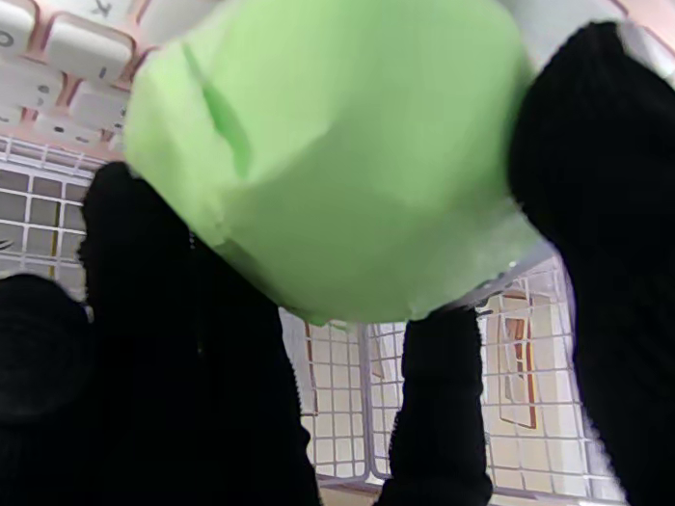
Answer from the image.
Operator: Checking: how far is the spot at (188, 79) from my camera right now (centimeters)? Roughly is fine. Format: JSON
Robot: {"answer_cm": 9}
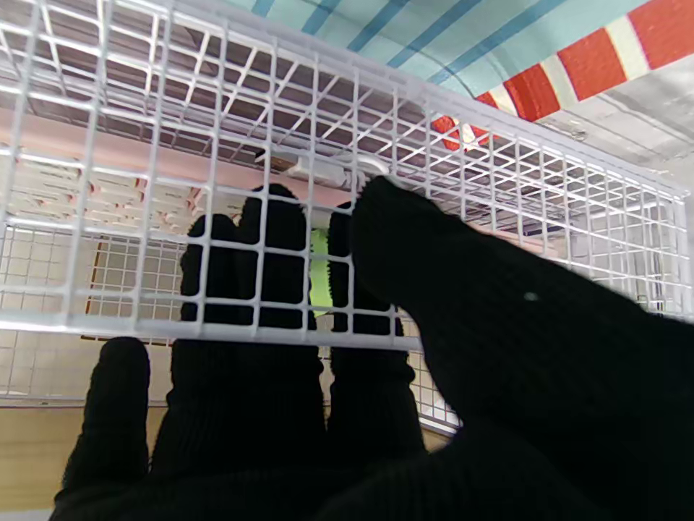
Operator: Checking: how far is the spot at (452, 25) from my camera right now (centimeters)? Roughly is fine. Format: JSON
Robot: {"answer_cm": 16}
